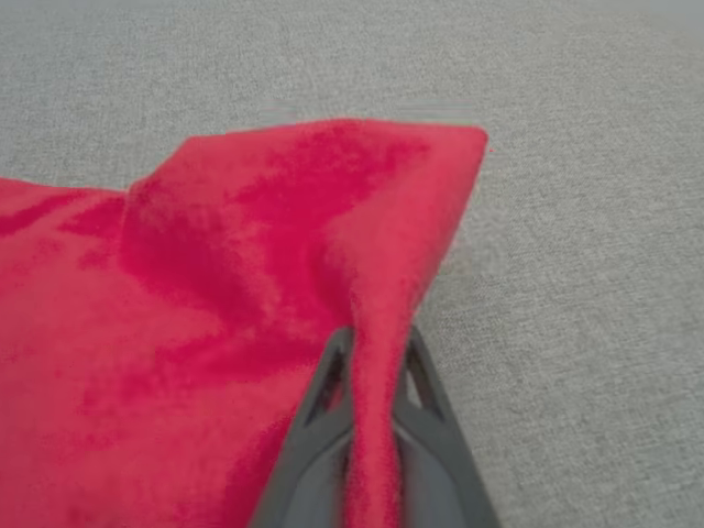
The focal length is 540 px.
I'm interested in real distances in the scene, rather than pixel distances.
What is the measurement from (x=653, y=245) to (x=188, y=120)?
0.18 m

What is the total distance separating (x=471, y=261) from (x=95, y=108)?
0.555ft

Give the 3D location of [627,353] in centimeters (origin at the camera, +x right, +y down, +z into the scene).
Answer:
(8.0, 2.6, 15.8)

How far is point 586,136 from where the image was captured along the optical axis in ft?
0.74

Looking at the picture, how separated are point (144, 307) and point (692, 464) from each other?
0.14m

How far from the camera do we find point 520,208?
19.6 cm

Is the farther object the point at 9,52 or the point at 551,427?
the point at 9,52

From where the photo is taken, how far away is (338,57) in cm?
26.2

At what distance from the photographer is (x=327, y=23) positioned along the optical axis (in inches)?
11.33

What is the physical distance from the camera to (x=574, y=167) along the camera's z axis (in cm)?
21.1

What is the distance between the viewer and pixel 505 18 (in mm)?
296

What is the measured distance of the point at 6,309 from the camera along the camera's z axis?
0.13m

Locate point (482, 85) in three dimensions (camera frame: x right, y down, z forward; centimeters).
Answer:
(6.0, -8.3, 24.8)

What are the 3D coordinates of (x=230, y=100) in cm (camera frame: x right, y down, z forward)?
(-5.3, -7.1, 23.4)

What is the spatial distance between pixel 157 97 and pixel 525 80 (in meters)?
0.17

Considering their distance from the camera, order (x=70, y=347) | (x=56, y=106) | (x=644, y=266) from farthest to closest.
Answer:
1. (x=56, y=106)
2. (x=644, y=266)
3. (x=70, y=347)

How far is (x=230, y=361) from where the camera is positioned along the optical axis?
12.4cm

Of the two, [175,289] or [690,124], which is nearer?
[175,289]

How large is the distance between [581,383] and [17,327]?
0.14 metres

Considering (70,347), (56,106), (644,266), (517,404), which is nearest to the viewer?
(70,347)

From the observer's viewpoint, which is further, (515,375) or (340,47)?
(340,47)

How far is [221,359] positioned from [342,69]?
174 mm

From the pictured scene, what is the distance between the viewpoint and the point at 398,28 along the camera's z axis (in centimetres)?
28.5
